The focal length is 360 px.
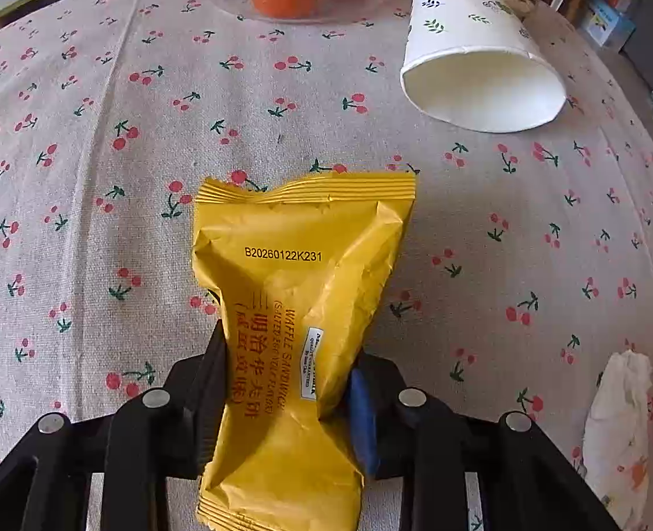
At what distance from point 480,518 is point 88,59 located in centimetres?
30.8

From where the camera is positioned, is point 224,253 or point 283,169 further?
point 283,169

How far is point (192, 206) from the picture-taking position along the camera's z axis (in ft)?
0.445

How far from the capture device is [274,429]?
0.094 meters

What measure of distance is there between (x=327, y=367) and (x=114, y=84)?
176mm

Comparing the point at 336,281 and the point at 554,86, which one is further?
the point at 554,86

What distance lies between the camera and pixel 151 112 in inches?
5.80

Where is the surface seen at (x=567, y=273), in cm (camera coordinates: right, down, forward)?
(11.5, 0.6, 14.2)

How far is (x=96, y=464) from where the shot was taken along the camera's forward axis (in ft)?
0.198

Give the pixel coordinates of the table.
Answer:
(29, 185)

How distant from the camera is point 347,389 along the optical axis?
97mm

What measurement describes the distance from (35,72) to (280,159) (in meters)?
0.186

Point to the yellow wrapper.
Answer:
(300, 301)

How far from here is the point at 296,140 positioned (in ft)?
0.491

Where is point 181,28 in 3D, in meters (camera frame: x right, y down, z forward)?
(-0.084, -0.143, 0.169)

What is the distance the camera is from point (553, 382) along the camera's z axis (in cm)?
12.7

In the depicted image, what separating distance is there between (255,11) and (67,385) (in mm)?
213

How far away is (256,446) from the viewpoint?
0.301 feet

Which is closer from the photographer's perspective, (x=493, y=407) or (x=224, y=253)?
(x=224, y=253)
